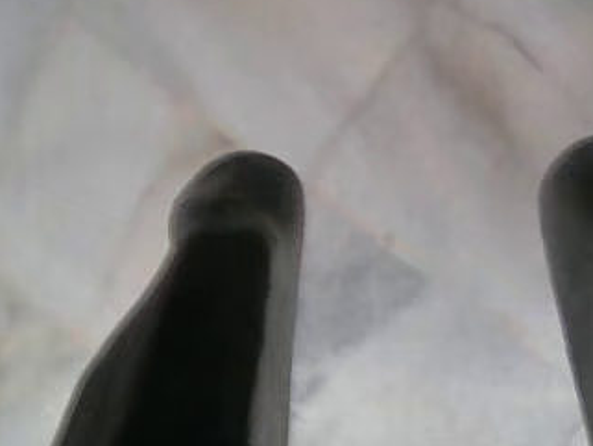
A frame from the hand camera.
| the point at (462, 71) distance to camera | 54.9 cm |
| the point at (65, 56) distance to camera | 62.6 cm |
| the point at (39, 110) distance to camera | 64.2 cm |
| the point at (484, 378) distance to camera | 59.2 cm |
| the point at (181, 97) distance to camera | 60.8 cm |
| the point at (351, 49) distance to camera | 56.7 cm |
